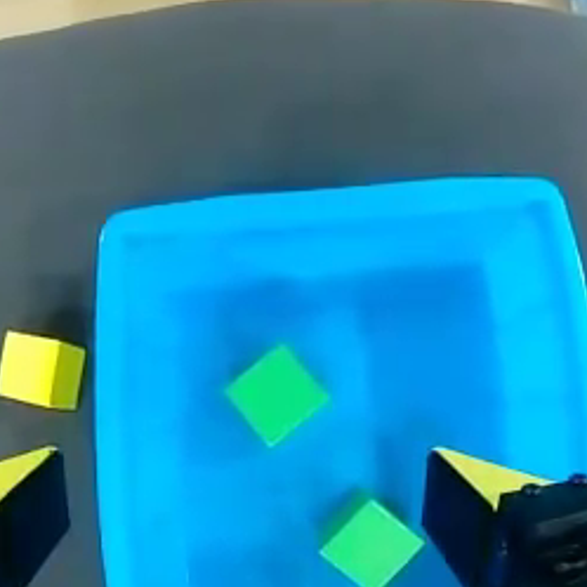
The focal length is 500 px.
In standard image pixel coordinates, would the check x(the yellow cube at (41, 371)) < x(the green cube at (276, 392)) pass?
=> yes
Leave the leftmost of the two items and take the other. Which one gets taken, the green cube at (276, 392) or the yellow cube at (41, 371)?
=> the green cube
